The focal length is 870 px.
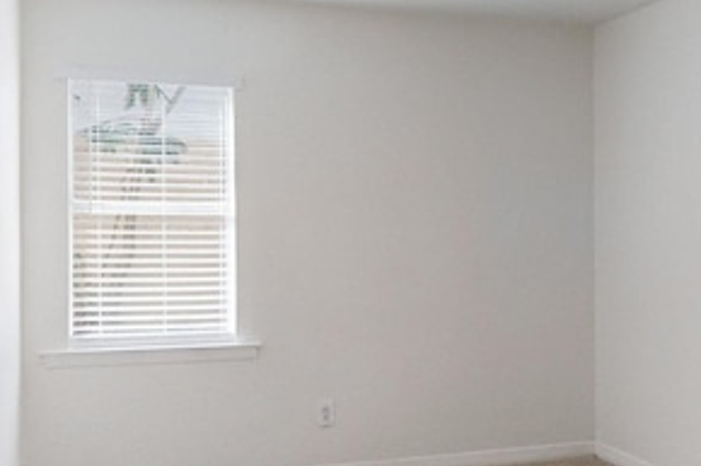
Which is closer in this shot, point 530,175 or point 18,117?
point 18,117

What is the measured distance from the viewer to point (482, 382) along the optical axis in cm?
466

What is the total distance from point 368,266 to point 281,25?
1.30 m

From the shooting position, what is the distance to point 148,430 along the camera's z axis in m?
4.21

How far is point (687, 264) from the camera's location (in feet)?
13.2

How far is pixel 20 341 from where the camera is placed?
13.2 feet

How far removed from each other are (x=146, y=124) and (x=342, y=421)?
5.82 feet

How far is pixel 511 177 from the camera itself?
4694 mm

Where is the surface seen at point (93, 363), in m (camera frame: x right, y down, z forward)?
(-1.19, 0.61, 4.16)

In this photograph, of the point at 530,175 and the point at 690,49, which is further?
the point at 530,175

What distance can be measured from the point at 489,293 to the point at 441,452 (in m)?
0.89

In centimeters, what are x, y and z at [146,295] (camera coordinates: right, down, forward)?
(-98, 30, 429)

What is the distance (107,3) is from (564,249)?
2687mm

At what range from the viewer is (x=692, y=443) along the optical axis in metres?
3.99

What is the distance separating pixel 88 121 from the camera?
13.8 ft

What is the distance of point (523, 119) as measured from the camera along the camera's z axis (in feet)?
15.4

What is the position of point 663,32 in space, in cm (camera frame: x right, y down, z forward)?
(156, -100, 419)

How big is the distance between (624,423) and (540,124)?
66.4 inches

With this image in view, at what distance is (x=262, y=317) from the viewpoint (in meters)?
4.35

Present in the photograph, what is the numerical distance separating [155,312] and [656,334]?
8.17 feet
